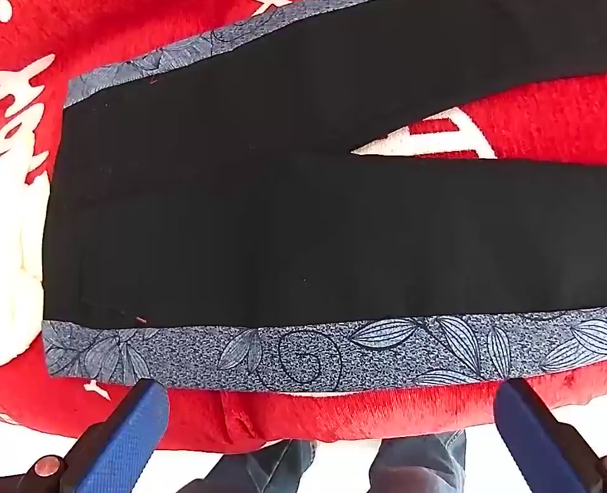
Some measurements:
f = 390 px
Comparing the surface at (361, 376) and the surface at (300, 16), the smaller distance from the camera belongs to the surface at (361, 376).
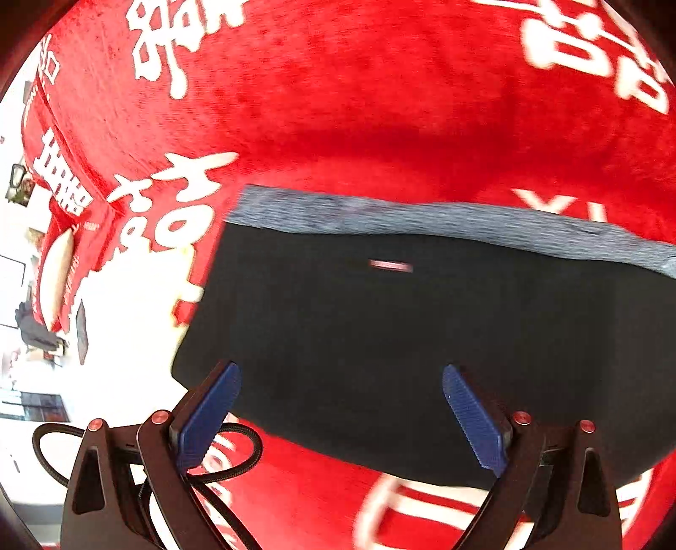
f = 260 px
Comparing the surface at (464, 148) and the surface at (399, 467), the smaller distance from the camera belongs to the surface at (399, 467).
